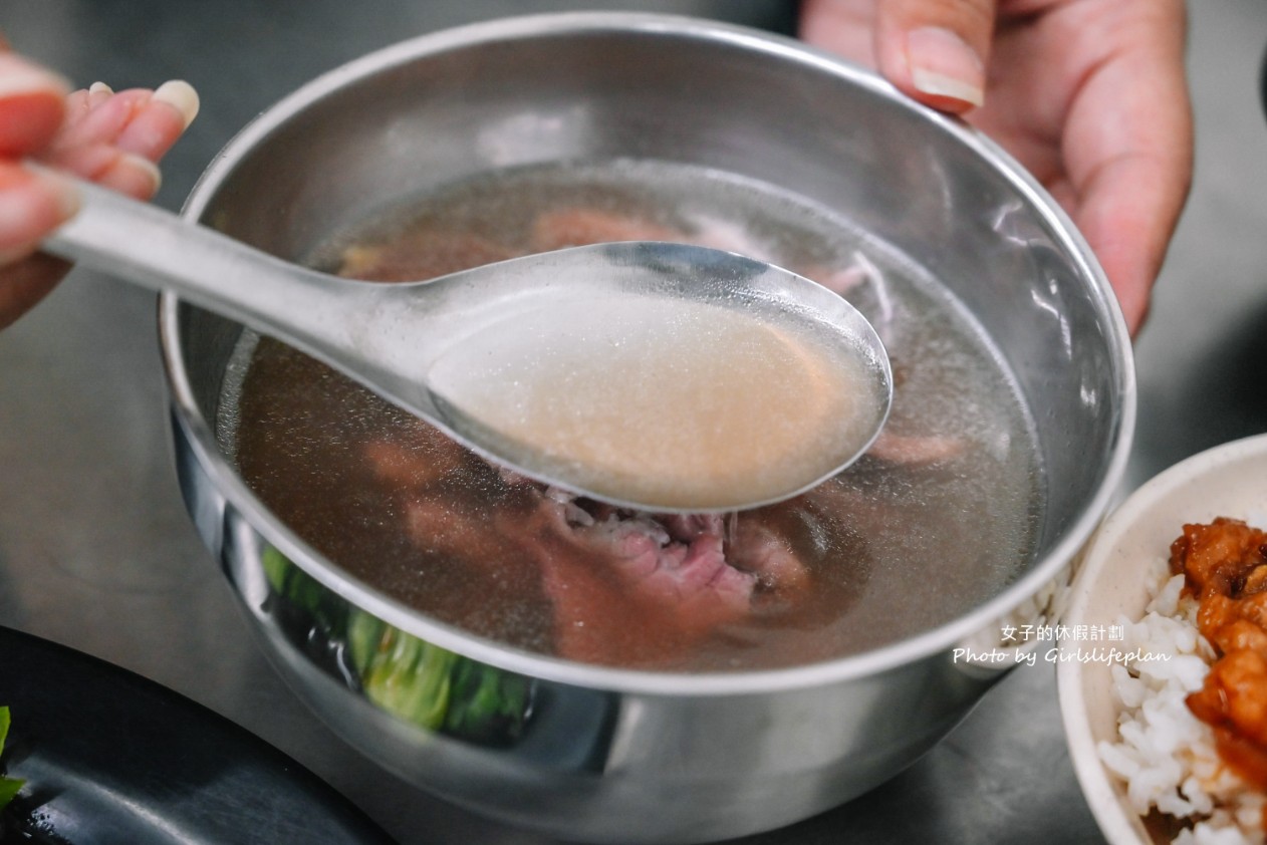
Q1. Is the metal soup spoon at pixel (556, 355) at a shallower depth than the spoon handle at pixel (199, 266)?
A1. No.

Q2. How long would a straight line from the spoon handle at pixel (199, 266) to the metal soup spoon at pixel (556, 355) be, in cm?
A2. About 6.2 cm.

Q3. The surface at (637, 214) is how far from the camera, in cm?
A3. About 33.4 cm.

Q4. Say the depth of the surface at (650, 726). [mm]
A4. About 220 mm.

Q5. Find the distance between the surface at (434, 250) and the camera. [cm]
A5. About 32.1 cm.

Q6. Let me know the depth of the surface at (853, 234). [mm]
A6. About 336 mm.

